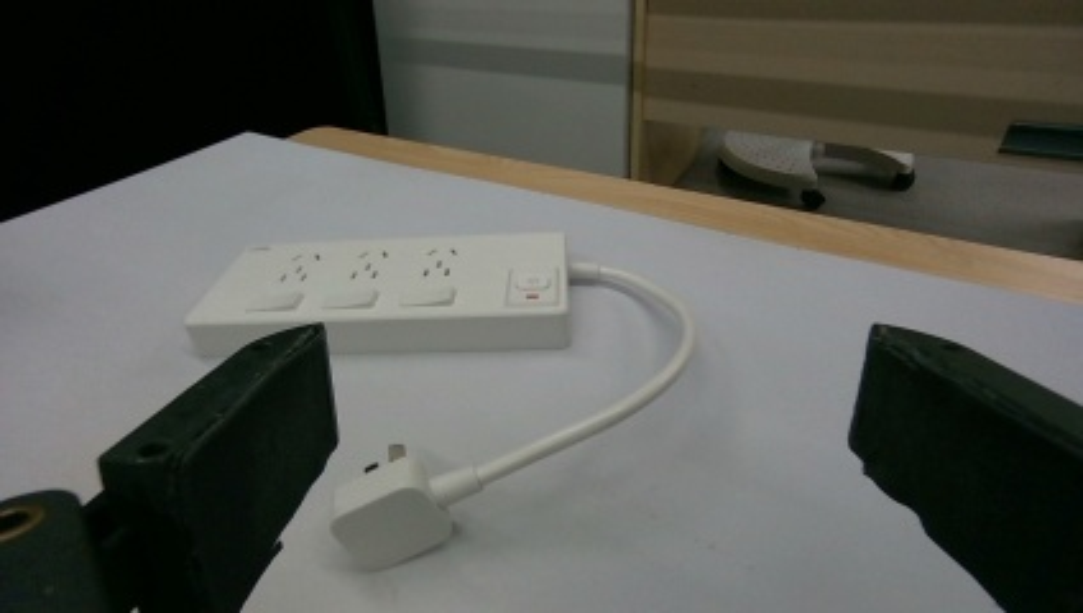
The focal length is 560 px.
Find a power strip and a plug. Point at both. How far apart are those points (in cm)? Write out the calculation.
Power strip: pixel (448, 292), depth ~ 30.6 cm
Plug: pixel (392, 517), depth ~ 19.5 cm
Difference in the image plane ~ 8.2 cm
Depth difference = 30.6 - 19.5 = 11.1 cm
Straight-line distance = sqrt(difference in the image plane**2 + depth difference**2) = sqrt(8.2**2 + 11.1**2) = 13.8 cm
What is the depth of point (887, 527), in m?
0.21
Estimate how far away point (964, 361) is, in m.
0.08
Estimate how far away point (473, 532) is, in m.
0.22
